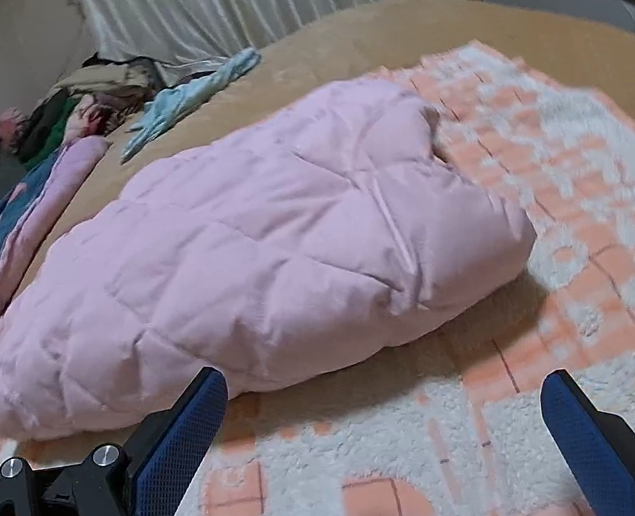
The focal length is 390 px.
- Which one is more distant from the lens: the point at column 310, row 393 or the tan bed cover located at column 514, row 21? Answer in JSON.
- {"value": "tan bed cover located at column 514, row 21"}
- The point at column 494, row 388 or the point at column 478, row 510: which one is farther away from the camera? Answer in JSON.
- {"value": "point at column 494, row 388"}
- Depth ordering question: the point at column 629, row 459 in front of the point at column 127, row 15 relative to the camera? Answer in JSON.
- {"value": true}
